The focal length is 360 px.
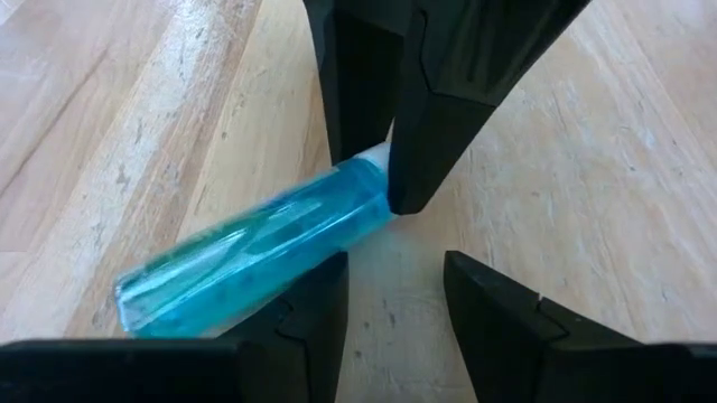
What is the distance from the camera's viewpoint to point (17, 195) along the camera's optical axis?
131mm

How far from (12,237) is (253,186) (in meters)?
0.082

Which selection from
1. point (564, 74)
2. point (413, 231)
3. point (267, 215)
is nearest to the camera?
point (267, 215)

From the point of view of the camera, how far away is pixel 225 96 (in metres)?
0.155

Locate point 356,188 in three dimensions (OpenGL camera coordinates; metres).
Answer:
(-0.001, 0.004, -0.099)

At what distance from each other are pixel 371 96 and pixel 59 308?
11.4cm

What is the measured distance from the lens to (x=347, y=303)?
0.099 meters

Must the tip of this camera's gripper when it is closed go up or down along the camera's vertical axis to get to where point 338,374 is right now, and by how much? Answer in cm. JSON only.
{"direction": "down", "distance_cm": 2.5}

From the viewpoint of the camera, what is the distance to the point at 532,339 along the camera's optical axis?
0.060m

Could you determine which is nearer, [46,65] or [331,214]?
[331,214]

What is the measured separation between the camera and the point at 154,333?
83 millimetres

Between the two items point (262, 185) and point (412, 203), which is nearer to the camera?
point (412, 203)

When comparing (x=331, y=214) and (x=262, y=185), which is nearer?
(x=331, y=214)

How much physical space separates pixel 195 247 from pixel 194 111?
0.272 feet

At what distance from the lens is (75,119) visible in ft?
0.499

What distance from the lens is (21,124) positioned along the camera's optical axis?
15.2cm

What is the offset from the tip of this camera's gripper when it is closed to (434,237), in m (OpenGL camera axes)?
(0.013, 0.007, -0.004)

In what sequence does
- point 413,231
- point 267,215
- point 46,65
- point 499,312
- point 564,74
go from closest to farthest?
point 499,312
point 267,215
point 413,231
point 564,74
point 46,65

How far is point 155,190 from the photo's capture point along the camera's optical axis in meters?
0.129

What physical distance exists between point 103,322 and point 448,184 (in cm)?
11.5

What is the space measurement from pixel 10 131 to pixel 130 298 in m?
0.125

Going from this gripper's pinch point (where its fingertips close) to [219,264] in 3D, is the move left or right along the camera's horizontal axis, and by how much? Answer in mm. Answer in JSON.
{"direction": "left", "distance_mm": 45}

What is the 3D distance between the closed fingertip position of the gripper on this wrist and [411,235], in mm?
11

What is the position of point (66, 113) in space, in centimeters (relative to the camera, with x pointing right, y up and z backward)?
(-12.7, 3.9, -15.5)

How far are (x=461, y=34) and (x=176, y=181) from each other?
4.26 inches

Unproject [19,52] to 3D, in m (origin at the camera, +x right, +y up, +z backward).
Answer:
(-0.173, 0.076, -0.182)

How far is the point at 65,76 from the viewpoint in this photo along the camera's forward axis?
0.554ft
